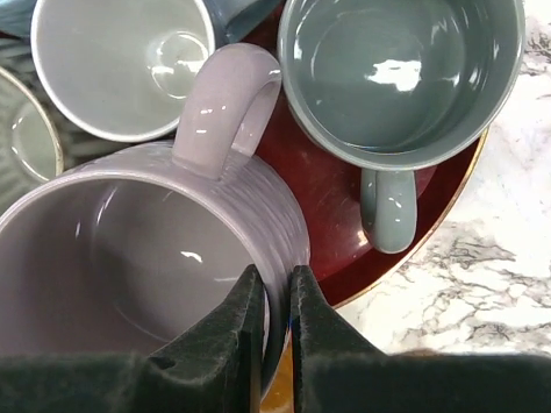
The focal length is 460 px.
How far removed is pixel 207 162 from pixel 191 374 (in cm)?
7.5

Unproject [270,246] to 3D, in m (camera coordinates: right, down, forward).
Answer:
(-0.001, 0.012, 0.140)

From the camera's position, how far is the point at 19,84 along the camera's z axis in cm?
19.2

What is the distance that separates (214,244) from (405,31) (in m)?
0.151

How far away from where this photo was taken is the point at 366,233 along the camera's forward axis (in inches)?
7.92

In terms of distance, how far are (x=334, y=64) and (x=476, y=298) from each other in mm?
166

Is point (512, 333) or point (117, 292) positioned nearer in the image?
point (117, 292)

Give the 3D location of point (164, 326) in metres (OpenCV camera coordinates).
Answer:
(-0.045, 0.049, 0.189)

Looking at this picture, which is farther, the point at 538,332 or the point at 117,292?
the point at 538,332

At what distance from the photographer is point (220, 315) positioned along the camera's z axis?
0.099 meters

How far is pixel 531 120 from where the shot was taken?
248 mm

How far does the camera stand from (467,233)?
0.267 m

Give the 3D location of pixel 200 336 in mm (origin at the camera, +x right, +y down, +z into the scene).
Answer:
(-14, 25, 88)

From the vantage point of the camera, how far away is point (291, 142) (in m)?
0.262

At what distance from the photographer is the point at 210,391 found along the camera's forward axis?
53 mm

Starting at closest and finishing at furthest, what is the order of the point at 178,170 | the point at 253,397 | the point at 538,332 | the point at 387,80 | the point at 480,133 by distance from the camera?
1. the point at 253,397
2. the point at 178,170
3. the point at 480,133
4. the point at 387,80
5. the point at 538,332

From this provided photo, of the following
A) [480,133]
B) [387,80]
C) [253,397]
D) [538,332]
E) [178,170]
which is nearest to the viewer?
[253,397]

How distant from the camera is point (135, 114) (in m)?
0.182

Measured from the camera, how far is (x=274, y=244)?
0.465 feet

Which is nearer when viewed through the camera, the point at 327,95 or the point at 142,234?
the point at 142,234

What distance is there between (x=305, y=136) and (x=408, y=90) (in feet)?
0.204

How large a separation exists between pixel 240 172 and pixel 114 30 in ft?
0.264
